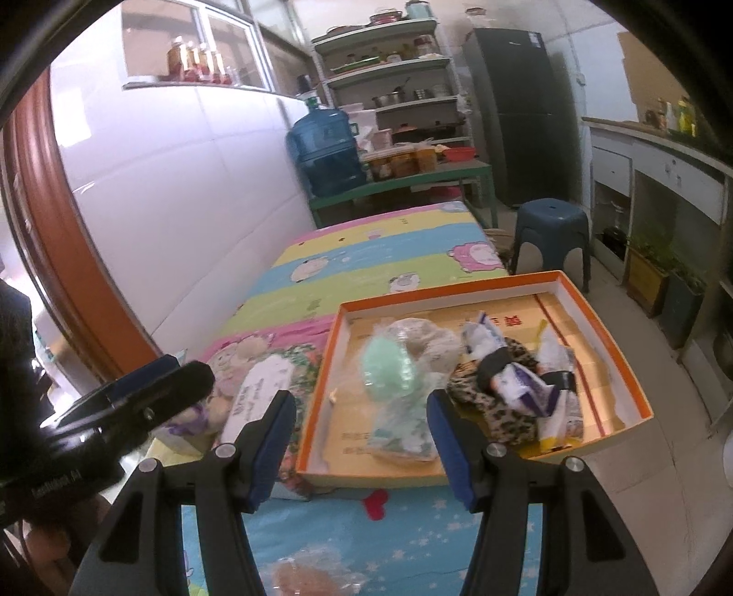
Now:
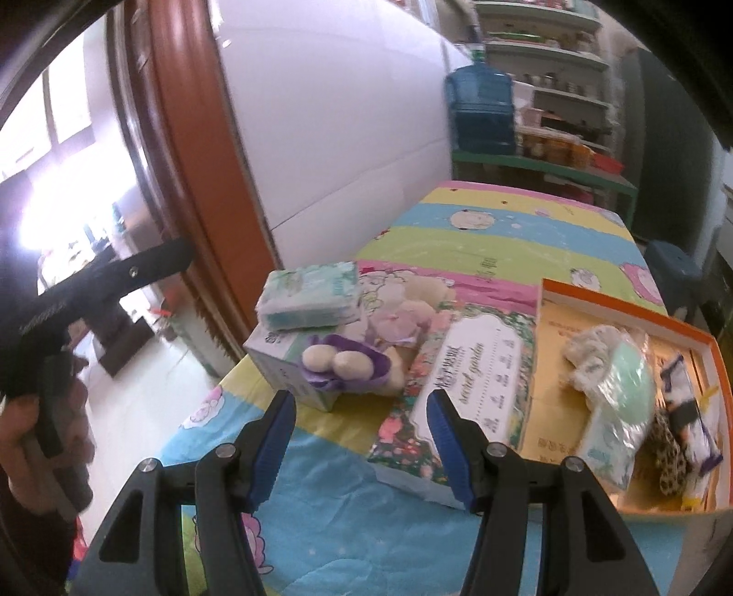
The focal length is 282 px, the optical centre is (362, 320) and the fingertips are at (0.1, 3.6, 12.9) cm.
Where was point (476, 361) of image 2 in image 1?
[257, 391]
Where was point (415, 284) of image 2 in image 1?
[243, 348]
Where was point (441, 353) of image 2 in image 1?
[239, 392]
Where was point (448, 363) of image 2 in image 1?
[241, 398]
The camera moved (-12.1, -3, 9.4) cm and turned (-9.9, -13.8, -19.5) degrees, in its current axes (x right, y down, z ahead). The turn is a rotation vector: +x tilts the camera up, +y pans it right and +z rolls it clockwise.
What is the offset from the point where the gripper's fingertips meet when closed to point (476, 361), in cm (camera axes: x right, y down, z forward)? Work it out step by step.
Match in image 1: (257, 391)
Lens distortion: too large to triangulate
Depth ≈ 17.4 cm
Right of the camera ≈ 7.5 cm
Down from the camera ≈ 2.7 cm
Offset = (right, down, depth) - fingertips = (7.5, 2.7, 17.4) - (0.1, 3.6, 12.9) = (7.4, -0.9, 4.5) cm
Would the fingertips close on that exact spot? no
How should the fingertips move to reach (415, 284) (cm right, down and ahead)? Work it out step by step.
Match in image 1: (243, 348)
Lens distortion: too large to triangulate
Depth ≈ 28.7 cm
Right of the camera = (x - centre x) × depth / focal length = (415 - 362) × 28.7 / 282 = 5.4 cm
Down from the camera = (y - centre y) × depth / focal length = (284 - 320) × 28.7 / 282 = -3.7 cm
Offset = (right, down, depth) - fingertips = (5.4, -3.7, 28.7) - (0.1, 3.6, 12.9) = (5.3, -7.3, 15.8) cm
Would the fingertips close on that exact spot? no
